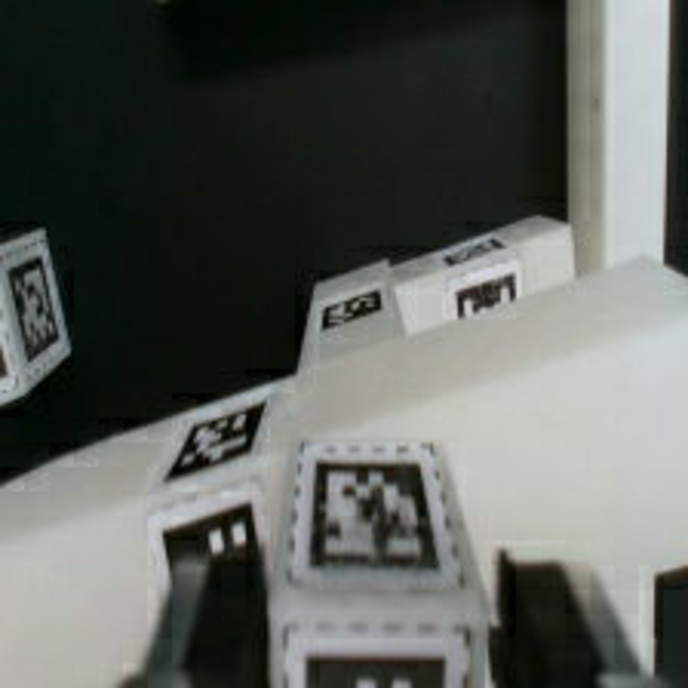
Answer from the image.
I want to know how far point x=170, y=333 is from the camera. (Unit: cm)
Roughly 20.2 centimetres
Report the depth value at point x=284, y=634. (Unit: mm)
Roughly 62 millimetres
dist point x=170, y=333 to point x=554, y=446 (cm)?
Roughly 15.5 centimetres
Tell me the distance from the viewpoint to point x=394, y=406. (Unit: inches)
Roughly 4.0 inches
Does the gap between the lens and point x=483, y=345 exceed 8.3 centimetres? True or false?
True
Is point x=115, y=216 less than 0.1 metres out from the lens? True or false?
False
